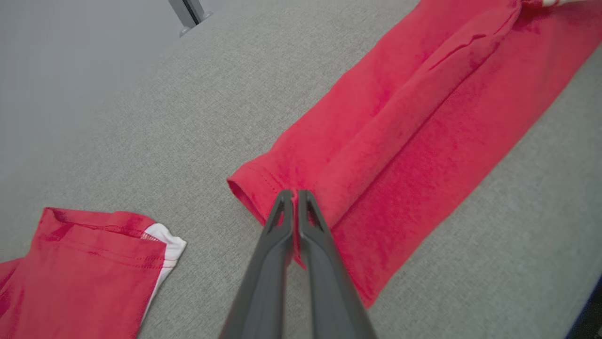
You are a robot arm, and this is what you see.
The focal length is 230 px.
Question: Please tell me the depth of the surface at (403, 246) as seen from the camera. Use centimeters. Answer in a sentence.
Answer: The depth is 14.2 cm.

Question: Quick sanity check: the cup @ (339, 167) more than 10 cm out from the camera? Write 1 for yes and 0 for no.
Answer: The camera can't see the cup from here.

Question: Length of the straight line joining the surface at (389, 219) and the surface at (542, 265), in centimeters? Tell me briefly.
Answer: Roughly 9.1 cm in a straight line.

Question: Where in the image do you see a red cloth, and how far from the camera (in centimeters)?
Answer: (423, 118), 15.8 cm

